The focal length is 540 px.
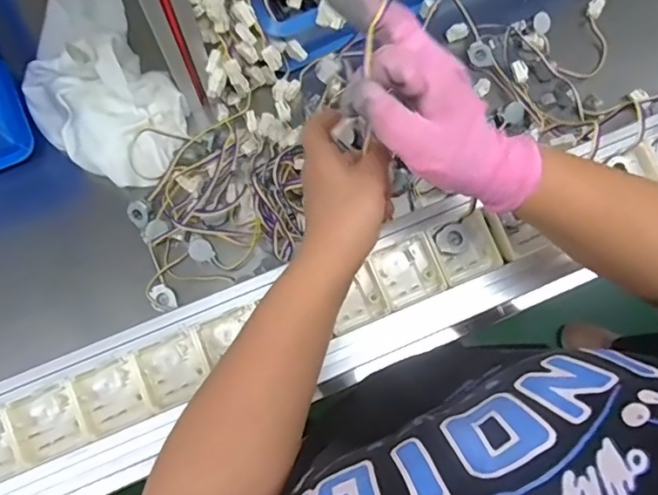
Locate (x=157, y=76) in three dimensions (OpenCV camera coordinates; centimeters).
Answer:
(-19.4, -19.4, 61.0)

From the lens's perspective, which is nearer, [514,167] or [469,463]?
[469,463]

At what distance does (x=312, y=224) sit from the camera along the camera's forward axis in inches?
13.84

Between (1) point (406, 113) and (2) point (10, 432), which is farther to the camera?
(2) point (10, 432)

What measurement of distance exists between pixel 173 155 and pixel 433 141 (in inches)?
14.56

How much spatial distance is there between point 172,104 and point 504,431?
50.3 cm

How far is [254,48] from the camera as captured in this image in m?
0.56

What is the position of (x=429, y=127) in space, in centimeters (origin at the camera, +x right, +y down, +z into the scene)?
(6.0, -7.1, 31.9)

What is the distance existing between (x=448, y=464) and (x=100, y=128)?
486 millimetres

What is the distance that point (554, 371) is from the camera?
0.30 m

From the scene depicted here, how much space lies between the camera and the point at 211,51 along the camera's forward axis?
55.6 cm

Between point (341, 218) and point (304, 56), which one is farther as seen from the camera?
point (304, 56)

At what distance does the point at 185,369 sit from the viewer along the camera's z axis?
432 mm

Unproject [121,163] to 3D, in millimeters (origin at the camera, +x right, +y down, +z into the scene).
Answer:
(-224, -91, 580)

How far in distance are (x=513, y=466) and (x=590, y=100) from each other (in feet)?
1.64

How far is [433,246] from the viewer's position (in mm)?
450

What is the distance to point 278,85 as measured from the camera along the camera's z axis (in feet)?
2.05

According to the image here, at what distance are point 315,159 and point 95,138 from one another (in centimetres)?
32.2

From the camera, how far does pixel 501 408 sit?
0.29 m

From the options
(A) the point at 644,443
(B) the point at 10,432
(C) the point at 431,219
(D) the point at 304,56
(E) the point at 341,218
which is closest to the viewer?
(A) the point at 644,443

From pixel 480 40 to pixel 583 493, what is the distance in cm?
55.0

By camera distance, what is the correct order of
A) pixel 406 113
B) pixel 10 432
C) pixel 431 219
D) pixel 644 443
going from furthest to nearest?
pixel 431 219 → pixel 10 432 → pixel 406 113 → pixel 644 443

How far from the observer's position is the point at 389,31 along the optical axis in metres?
0.33
